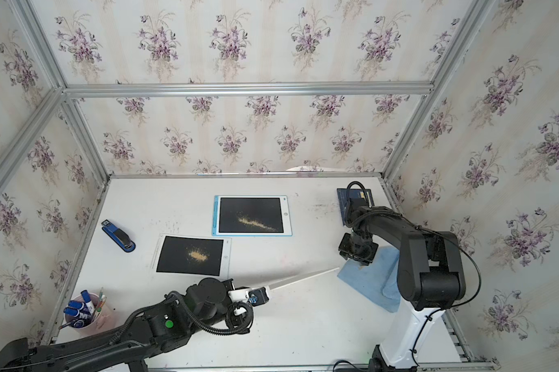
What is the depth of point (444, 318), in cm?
88.5
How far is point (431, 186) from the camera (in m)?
1.033
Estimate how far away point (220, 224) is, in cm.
107.5
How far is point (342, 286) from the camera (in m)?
0.937
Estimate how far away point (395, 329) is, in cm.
61.5
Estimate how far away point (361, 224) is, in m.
0.749
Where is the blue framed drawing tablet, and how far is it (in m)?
(253, 215), 1.106 m
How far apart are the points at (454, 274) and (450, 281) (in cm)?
1.8
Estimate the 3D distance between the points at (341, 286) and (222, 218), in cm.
46.2
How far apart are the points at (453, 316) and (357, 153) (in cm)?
65.6
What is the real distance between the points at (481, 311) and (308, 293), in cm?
46.7
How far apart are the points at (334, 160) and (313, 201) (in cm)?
22.0
